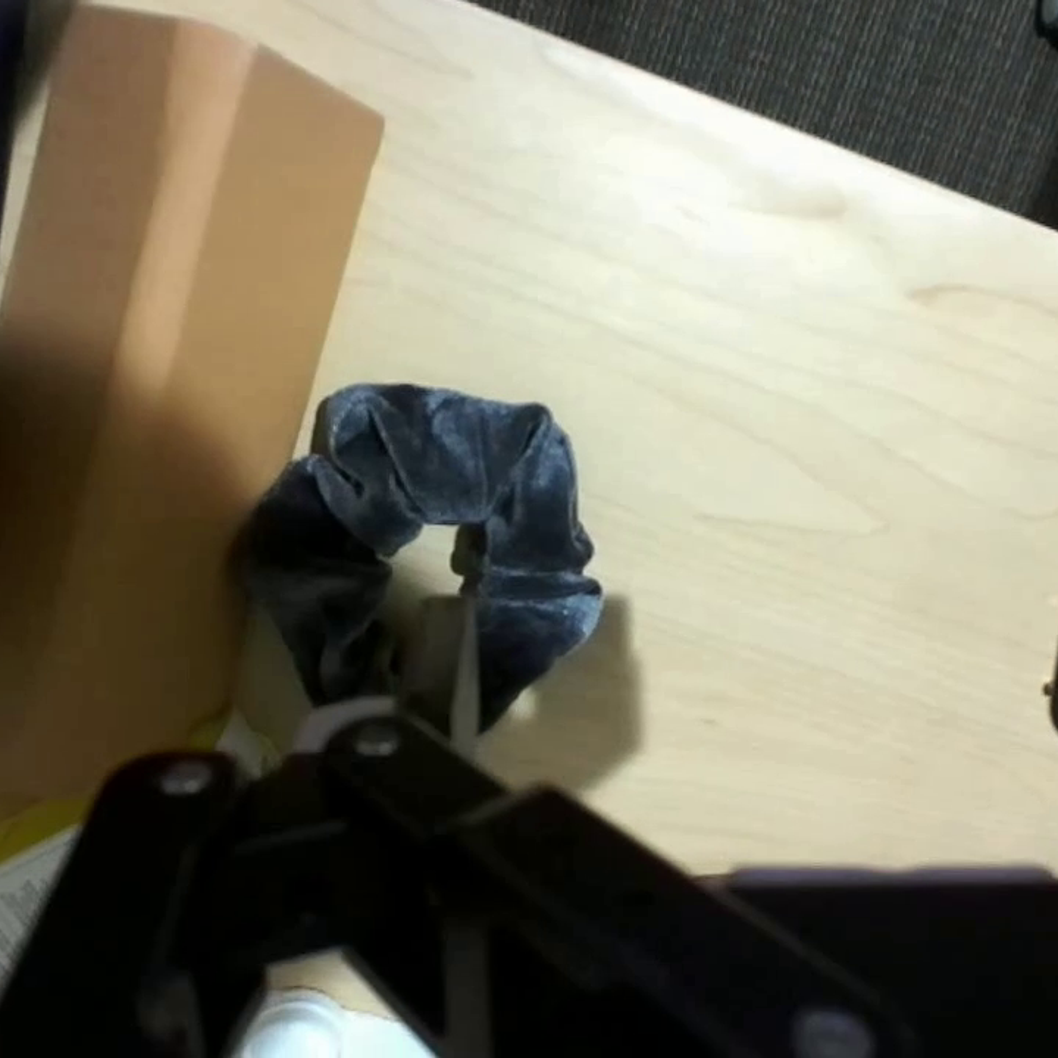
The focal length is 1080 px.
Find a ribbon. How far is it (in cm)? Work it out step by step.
Pixel: (445, 448)
Endpoints: (243, 530), (590, 577)
Apparent size = sqrt((590 - 243)^2 + (577 - 530)^2) = 350 px
Actual size: about 8.7 cm
Depth = focal length * actual size / apparent size = 1080 * 8.7 / 350 = 26.8 cm
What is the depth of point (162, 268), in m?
0.206
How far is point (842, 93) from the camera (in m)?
1.005
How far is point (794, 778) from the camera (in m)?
0.322
